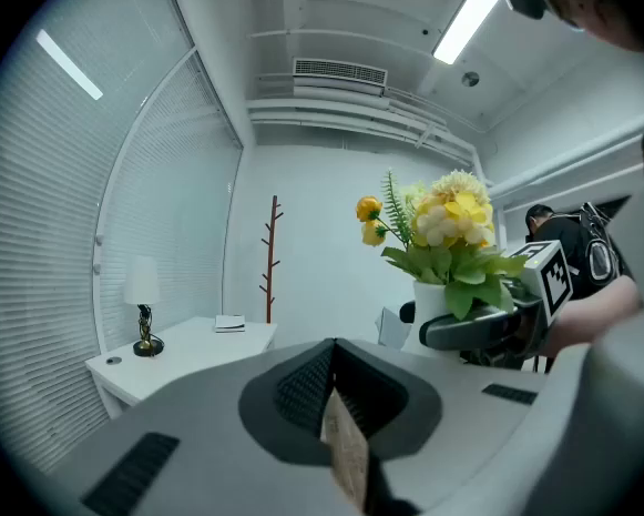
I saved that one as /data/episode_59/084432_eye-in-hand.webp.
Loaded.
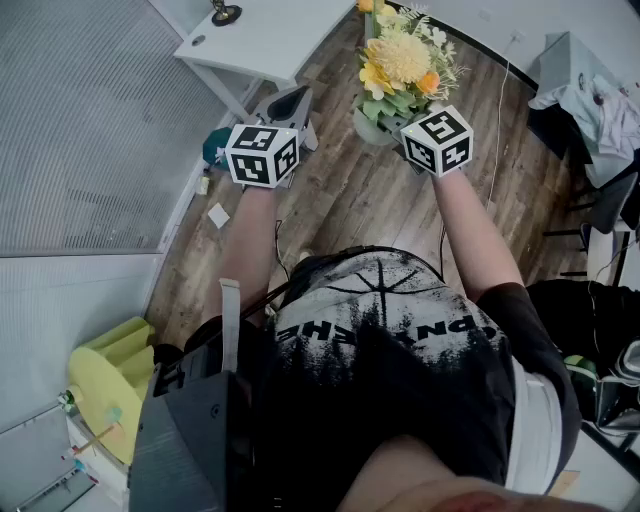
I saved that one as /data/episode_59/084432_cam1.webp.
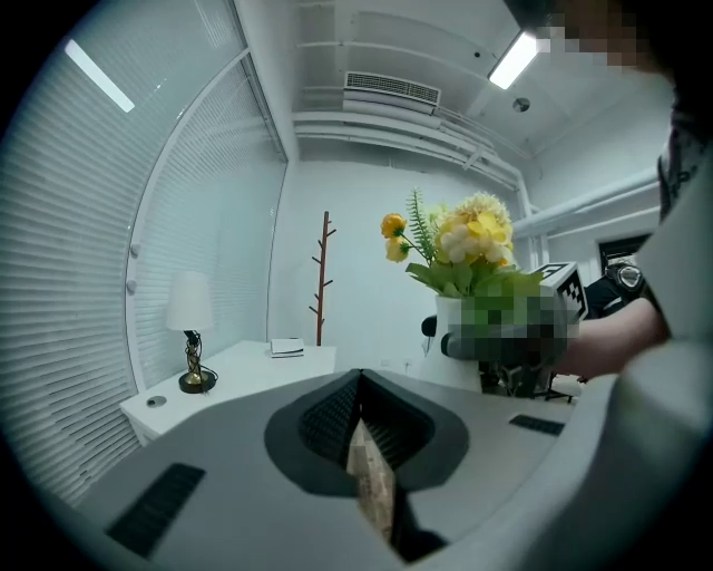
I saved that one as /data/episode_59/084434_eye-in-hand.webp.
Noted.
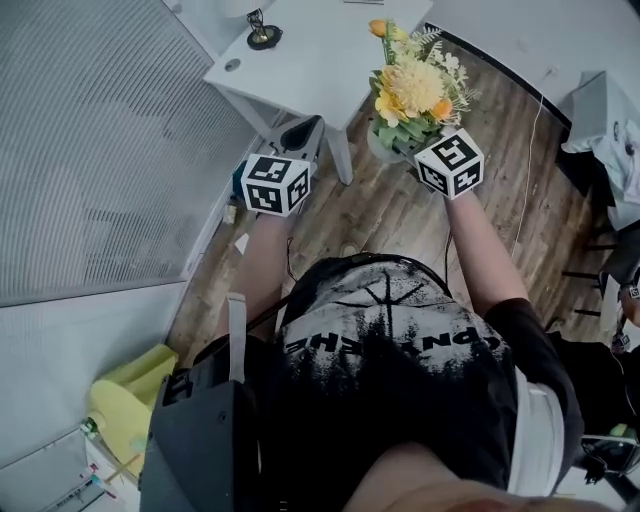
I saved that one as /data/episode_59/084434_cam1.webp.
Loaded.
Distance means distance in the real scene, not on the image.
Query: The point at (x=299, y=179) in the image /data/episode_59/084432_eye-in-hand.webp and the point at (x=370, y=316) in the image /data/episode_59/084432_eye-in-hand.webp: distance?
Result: 113.8 cm
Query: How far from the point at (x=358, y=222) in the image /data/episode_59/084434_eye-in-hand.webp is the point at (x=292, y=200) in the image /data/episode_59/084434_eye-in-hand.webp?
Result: 50.7 cm
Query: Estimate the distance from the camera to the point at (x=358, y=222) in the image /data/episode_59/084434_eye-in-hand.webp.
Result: 115.5 cm
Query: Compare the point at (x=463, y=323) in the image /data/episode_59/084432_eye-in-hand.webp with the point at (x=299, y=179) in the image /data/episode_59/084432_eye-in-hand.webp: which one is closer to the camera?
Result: the point at (x=463, y=323) in the image /data/episode_59/084432_eye-in-hand.webp
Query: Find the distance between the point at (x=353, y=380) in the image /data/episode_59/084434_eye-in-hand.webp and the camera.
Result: 9.4 cm
